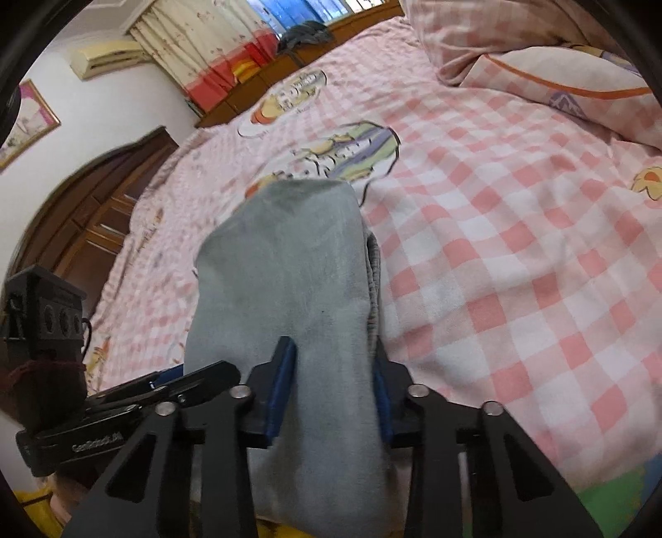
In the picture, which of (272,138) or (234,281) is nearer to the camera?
(234,281)

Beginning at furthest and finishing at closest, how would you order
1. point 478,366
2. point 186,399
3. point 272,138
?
point 272,138
point 186,399
point 478,366

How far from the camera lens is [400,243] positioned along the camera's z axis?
0.150 meters

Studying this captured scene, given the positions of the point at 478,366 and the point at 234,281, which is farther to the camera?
the point at 234,281

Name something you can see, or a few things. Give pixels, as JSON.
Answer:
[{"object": "pillow", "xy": [559, 79]}, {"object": "wooden wardrobe", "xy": [104, 215]}]

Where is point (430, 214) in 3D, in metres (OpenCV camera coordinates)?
(0.060, -0.039, 0.144)

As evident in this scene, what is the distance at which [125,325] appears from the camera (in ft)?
1.451

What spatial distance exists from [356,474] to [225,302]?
12.9 centimetres

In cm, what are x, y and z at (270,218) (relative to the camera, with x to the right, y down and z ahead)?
(-4.3, -4.2, 17.3)

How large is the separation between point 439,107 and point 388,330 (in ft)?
0.856

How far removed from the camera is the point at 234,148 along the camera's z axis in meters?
0.693

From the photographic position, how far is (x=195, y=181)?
763mm

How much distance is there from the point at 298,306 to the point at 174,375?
0.125 meters

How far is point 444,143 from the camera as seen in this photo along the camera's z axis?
186 millimetres

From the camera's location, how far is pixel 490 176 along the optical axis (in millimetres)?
134

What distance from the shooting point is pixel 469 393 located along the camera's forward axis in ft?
0.265

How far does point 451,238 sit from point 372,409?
9.7 cm

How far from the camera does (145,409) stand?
8.5 centimetres
